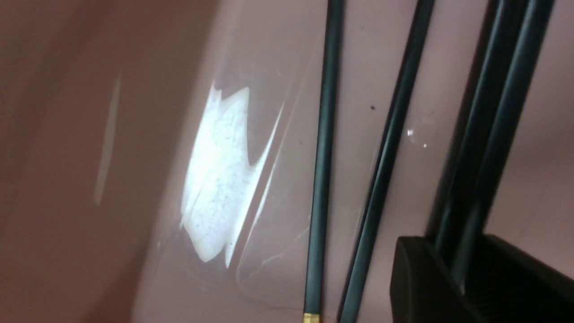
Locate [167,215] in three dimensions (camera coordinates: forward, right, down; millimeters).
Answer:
(163, -49, 20)

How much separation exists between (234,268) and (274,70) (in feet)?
0.265

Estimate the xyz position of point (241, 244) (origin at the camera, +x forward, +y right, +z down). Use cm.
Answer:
(16.4, -1.9, 3.2)

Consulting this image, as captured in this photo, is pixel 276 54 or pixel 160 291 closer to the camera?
pixel 276 54

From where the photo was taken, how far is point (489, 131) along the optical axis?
0.346 ft

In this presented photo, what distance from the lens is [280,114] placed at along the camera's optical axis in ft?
0.503

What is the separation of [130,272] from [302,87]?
0.332 feet

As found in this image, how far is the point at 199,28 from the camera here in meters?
0.143

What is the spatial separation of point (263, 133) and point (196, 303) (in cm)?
7.7

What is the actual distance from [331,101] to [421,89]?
33 millimetres

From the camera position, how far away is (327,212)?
0.518ft

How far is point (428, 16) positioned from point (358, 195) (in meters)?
0.068

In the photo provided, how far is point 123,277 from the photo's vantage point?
6.44 inches

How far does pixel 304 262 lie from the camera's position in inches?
6.45

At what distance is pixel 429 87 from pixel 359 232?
6.1 centimetres

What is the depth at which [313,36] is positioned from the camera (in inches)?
5.80

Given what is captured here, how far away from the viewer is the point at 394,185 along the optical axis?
0.155 m

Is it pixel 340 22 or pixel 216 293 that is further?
pixel 216 293

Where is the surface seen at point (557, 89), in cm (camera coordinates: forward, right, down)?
(14.5, 9.6, -2.7)

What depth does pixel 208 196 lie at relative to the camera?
161 mm
